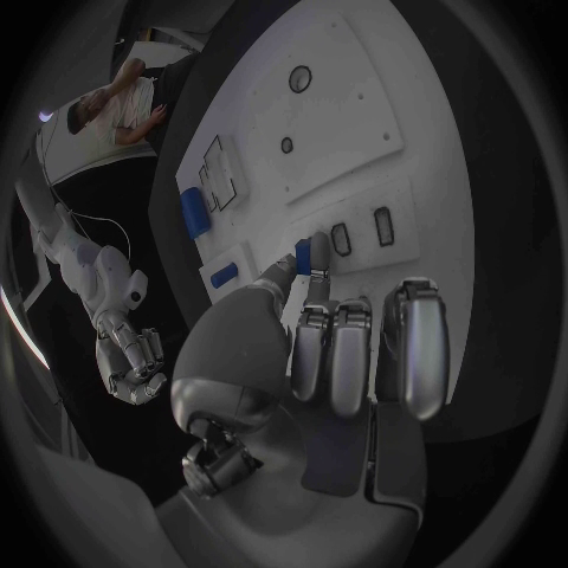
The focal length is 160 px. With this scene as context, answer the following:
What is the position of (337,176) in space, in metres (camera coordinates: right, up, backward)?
(0.041, 0.071, -0.116)

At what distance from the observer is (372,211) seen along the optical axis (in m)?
0.11

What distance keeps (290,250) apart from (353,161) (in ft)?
0.30

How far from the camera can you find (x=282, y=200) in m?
0.15

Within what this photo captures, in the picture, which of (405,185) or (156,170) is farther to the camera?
(156,170)

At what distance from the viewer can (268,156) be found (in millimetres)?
148

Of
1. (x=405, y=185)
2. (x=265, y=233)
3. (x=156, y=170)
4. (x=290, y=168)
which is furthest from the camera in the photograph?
(x=156, y=170)

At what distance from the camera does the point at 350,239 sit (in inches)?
5.03

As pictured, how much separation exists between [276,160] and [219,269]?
0.16 meters

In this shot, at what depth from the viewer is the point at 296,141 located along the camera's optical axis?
12.0 cm

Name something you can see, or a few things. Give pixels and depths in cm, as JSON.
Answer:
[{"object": "task board", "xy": [355, 131], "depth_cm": 9.3}]

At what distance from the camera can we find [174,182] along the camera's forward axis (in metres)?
0.28

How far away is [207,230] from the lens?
242mm

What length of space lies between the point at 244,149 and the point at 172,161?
0.806 ft

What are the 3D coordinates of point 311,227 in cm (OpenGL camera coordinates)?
(2.3, 4.3, -14.3)

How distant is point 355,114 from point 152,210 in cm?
62.9

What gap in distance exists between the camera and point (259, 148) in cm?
15.0
